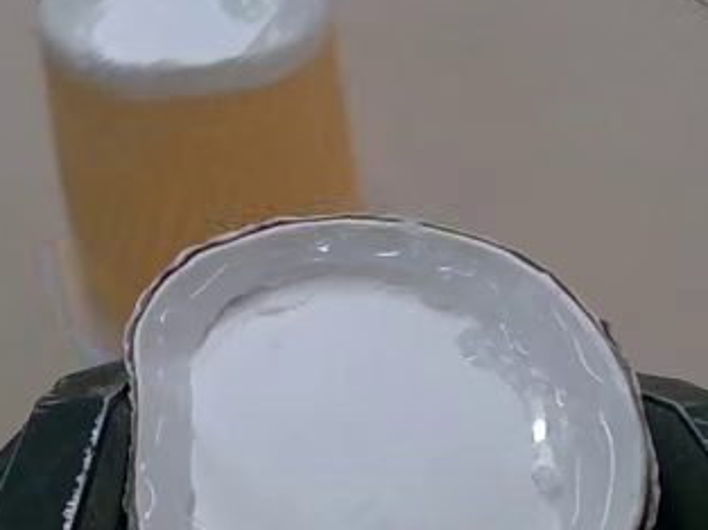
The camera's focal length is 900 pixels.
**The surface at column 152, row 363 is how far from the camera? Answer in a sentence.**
It's about 88 millimeters away.

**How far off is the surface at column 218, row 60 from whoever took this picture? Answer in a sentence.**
The camera is 156 millimeters from the surface at column 218, row 60.

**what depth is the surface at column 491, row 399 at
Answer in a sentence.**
It's about 87 millimeters away.

